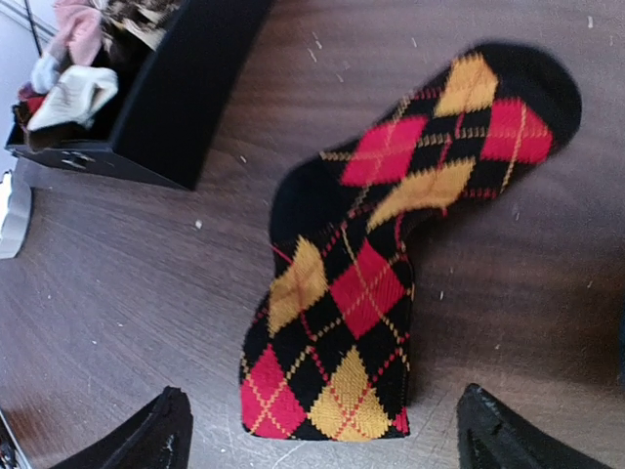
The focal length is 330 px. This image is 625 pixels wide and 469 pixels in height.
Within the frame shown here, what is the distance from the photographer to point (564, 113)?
0.13 meters

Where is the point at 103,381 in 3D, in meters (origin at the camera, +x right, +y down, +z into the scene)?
(-0.187, 0.130, 0.227)

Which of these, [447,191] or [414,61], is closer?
[447,191]

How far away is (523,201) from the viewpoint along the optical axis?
144 millimetres

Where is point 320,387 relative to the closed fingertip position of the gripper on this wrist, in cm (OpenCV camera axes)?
(0.0, 0.9, 3.4)

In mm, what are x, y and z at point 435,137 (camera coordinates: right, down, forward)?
(61, -49, 160)

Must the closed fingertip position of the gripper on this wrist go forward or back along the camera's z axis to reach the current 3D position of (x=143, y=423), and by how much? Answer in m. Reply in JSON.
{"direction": "back", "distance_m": 0.024}

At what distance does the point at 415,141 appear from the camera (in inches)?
6.46

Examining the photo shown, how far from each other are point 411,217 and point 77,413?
1.152 feet

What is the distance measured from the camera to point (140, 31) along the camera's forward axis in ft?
0.62

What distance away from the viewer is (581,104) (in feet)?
0.45

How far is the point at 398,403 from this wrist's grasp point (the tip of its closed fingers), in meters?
0.04

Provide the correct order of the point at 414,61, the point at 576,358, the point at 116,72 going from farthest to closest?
the point at 116,72 > the point at 414,61 > the point at 576,358

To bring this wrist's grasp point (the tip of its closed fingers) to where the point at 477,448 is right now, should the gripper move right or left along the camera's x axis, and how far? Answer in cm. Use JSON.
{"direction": "right", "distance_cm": 4.6}

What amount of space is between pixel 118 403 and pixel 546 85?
1.210ft

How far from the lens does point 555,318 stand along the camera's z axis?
126 mm

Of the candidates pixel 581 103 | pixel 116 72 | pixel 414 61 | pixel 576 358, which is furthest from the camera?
pixel 116 72

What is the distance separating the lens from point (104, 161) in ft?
0.64

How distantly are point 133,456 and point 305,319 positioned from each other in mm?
99

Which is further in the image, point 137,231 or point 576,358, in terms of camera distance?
point 137,231

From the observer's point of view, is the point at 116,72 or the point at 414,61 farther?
the point at 116,72

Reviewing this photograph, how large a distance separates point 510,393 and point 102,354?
0.985ft

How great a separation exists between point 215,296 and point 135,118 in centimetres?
12.0

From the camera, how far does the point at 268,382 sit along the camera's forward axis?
5.29 inches

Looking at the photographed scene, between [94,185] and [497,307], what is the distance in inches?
14.26

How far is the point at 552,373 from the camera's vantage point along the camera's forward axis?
12.0 centimetres

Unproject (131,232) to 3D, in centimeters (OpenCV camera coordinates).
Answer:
(-15.4, 0.0, 24.6)
